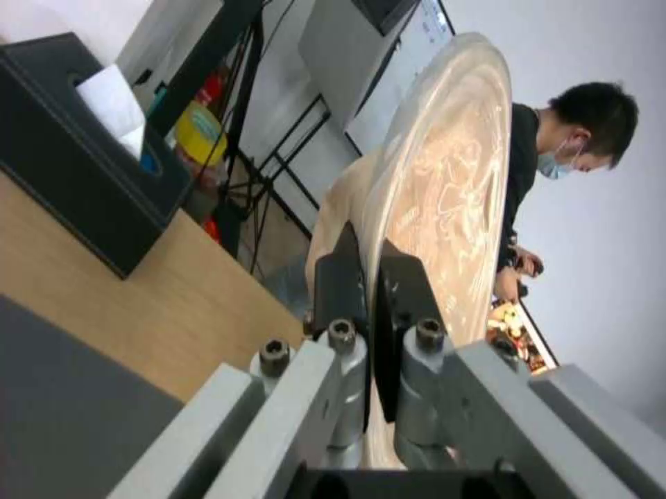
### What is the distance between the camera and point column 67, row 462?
About 296 mm.

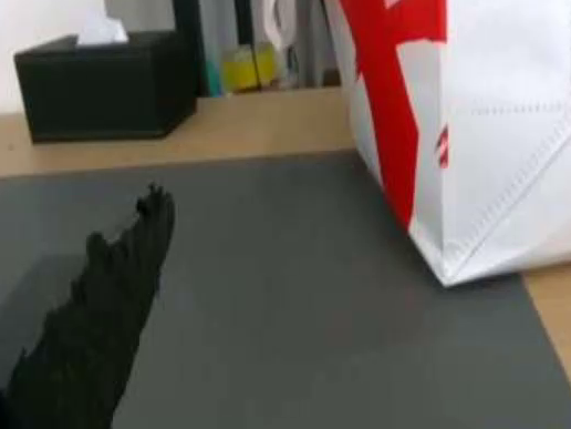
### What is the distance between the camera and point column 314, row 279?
About 433 mm.

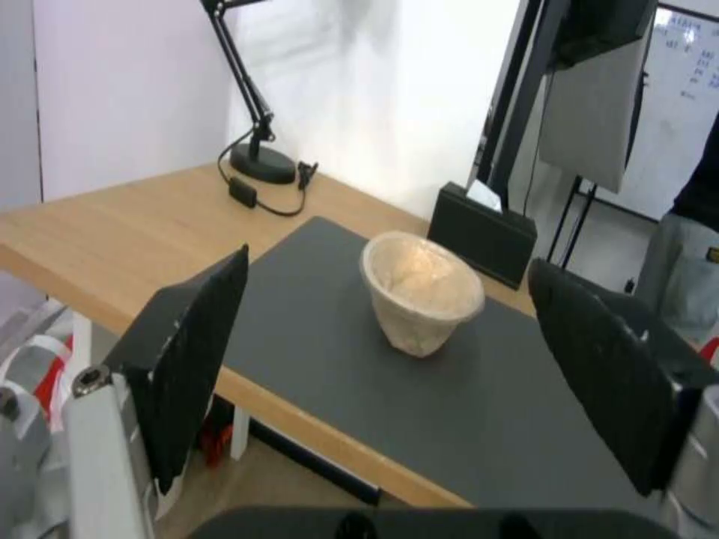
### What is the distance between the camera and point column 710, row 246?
About 1132 mm.

